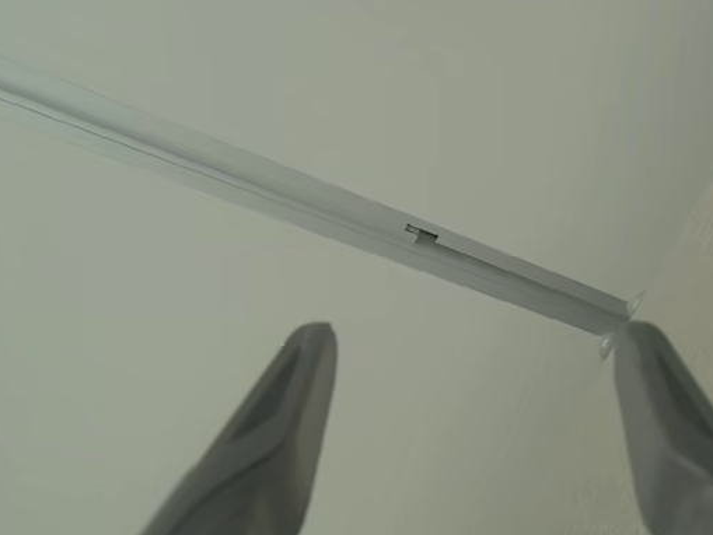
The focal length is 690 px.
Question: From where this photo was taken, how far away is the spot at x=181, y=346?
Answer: 0.847m

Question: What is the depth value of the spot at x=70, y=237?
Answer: 0.809m

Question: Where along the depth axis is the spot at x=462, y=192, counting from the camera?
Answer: 0.710m

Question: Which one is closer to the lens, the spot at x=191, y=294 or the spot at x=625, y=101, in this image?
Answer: The spot at x=625, y=101

